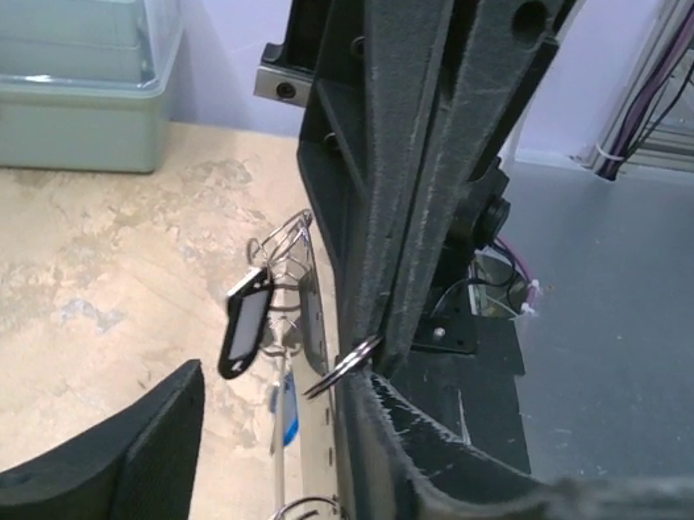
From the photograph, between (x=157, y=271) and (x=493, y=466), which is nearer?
(x=493, y=466)

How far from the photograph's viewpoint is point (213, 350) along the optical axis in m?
0.48

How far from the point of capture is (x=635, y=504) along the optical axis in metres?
0.04

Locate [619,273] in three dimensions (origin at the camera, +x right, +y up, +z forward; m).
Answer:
(0.294, -0.015, 0.633)

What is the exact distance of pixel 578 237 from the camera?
0.67 m

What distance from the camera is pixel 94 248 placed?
0.55 m

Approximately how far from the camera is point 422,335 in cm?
51.6

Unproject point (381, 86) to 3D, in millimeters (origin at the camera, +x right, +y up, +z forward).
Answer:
(7, 36, 118)

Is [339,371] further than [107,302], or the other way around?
[107,302]

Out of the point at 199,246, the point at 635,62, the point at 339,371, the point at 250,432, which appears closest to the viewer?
the point at 339,371

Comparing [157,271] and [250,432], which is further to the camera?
[157,271]

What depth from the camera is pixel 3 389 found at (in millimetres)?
419

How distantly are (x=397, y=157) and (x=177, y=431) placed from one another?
7.5cm

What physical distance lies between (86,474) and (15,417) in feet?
1.33

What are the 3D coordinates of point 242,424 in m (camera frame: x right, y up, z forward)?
(-0.082, -0.128, 0.433)

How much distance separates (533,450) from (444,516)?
0.43m

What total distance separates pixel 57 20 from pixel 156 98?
0.369 feet

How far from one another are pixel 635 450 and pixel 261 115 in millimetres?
605

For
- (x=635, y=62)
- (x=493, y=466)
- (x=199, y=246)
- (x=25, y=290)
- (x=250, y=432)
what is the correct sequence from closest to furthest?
1. (x=493, y=466)
2. (x=250, y=432)
3. (x=25, y=290)
4. (x=199, y=246)
5. (x=635, y=62)

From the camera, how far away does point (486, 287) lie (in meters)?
0.58

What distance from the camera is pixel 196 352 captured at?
18.71 inches

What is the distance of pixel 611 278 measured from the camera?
0.62 m

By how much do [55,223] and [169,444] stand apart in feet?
1.74
